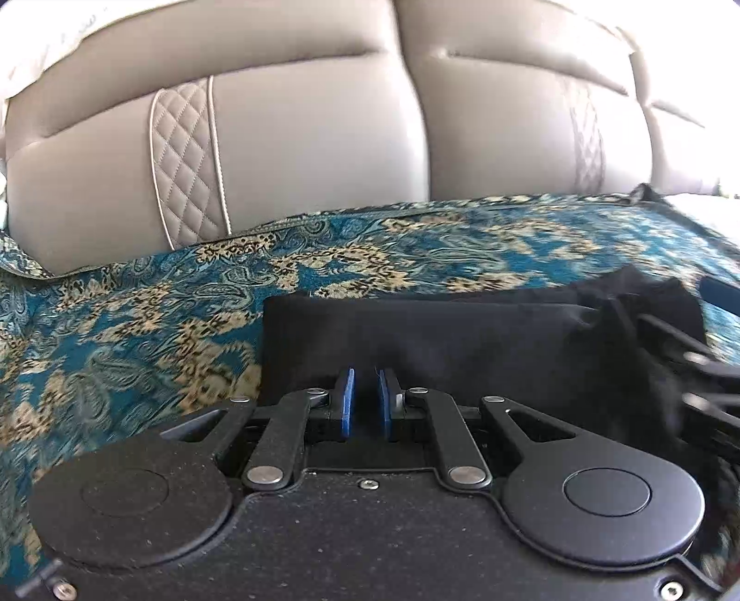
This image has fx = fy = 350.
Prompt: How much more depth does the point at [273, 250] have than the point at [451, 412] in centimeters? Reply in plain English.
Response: Estimated 28.8 cm.

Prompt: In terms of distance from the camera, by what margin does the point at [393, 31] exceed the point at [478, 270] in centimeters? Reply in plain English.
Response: 13.3 cm more distance.

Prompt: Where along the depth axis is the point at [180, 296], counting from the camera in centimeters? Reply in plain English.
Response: 29.9 cm or so.

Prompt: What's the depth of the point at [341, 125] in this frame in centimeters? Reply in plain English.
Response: 41.0 cm from the camera.

